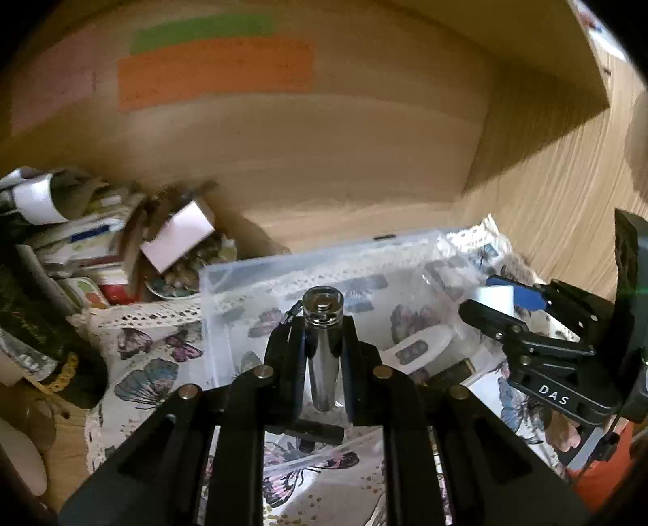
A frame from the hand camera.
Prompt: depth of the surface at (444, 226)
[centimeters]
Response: 46.3 cm, roughly.

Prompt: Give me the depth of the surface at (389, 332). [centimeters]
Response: Somewhere near 24.6 cm.

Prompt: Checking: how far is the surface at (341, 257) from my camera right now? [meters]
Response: I'd estimate 0.295 m.

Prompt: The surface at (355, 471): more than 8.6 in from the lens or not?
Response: nope

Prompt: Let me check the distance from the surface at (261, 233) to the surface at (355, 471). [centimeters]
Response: Just about 29.0 cm.

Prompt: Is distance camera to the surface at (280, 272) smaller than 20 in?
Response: yep

